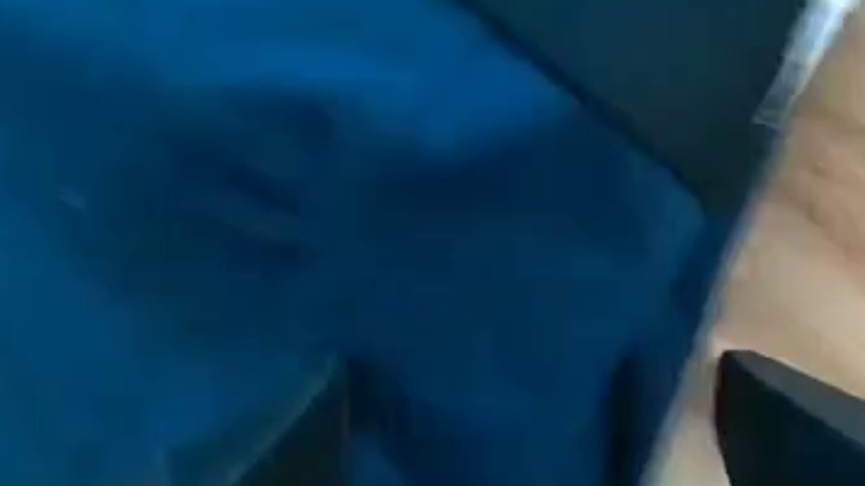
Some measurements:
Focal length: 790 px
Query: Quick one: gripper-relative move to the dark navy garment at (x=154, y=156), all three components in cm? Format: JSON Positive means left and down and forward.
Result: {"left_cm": 6.5, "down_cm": -2.3, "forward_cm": 4.1}
